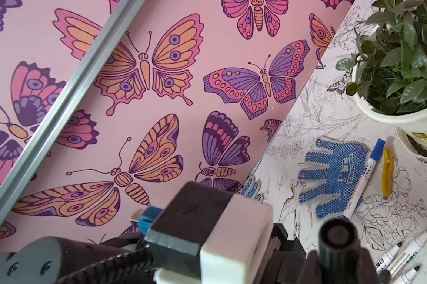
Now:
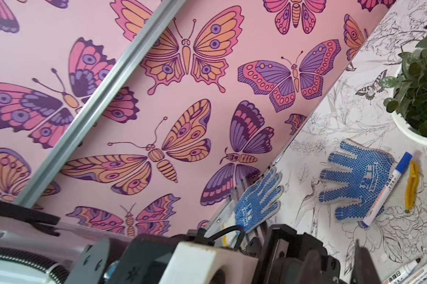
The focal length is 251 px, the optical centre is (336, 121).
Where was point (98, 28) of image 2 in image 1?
[42, 50]
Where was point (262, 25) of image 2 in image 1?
[224, 32]
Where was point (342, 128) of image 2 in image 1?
[316, 126]
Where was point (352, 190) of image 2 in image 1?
[330, 186]
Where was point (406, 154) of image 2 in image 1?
[379, 141]
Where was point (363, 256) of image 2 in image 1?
on the gripper
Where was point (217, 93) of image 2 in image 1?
[183, 106]
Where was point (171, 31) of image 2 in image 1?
[125, 45]
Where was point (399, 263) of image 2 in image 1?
[382, 250]
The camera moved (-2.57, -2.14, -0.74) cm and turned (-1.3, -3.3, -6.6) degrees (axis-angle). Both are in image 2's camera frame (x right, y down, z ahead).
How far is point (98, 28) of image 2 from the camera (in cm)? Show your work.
Same point in image 1: (42, 50)
Lens distortion: small, but non-square pixels can throw off triangulation
Depth ~ 48.8 cm
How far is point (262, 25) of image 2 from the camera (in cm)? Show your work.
Same point in image 1: (224, 32)
Lens distortion: small, but non-square pixels can throw off triangulation
Depth ~ 62.1 cm
